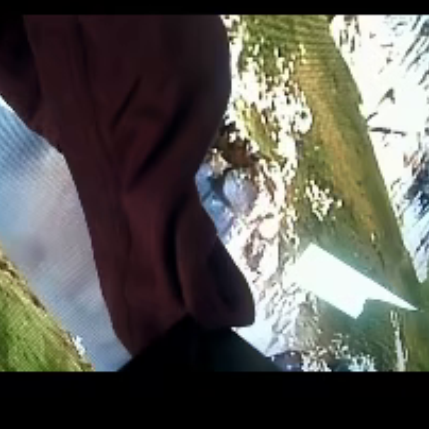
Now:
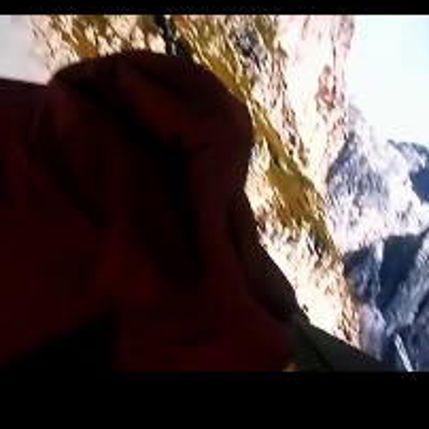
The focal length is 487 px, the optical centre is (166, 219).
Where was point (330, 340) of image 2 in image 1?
on the gripper
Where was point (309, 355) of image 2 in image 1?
on the gripper
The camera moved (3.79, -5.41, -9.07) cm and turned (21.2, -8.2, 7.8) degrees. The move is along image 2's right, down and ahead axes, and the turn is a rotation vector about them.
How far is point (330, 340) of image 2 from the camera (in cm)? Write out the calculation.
In image 1: it moves with the camera, so can't triangulate
Depth ≈ 13.8 cm
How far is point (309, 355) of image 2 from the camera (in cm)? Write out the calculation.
In image 1: it moves with the camera, so can't triangulate
Depth ≈ 13.8 cm
